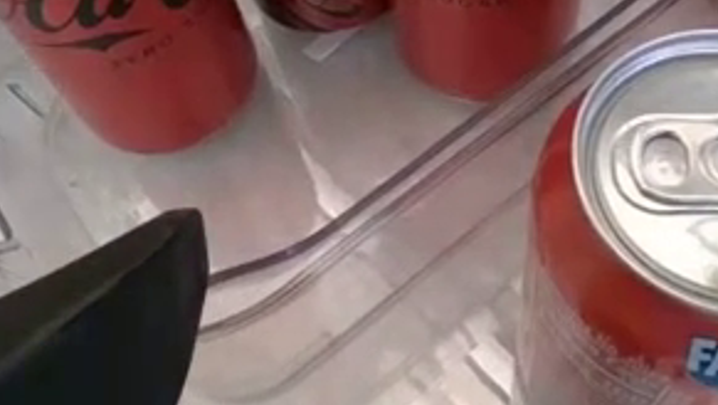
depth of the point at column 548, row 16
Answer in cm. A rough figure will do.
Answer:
Depth: 24 centimeters.
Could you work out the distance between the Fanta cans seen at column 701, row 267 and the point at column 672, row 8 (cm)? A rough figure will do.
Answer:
They're about 19 centimeters apart.
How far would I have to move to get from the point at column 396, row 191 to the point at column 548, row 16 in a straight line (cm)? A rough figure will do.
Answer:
8 centimeters
